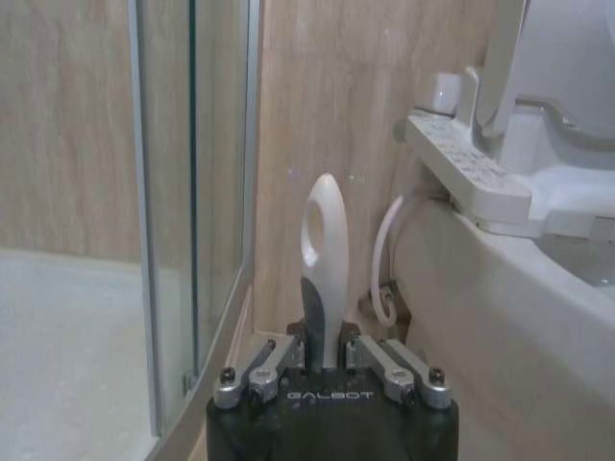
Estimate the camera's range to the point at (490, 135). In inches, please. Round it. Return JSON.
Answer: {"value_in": 19}
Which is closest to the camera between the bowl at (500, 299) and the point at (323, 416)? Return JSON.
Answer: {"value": "point at (323, 416)"}
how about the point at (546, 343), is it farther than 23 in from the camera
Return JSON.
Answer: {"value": false}
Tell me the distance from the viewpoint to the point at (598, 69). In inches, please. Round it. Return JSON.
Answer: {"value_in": 17}
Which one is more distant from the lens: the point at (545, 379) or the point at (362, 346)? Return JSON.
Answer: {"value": "point at (545, 379)"}
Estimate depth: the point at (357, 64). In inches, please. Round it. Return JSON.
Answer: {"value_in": 30}
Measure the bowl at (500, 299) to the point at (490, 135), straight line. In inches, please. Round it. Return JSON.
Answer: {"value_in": 8}
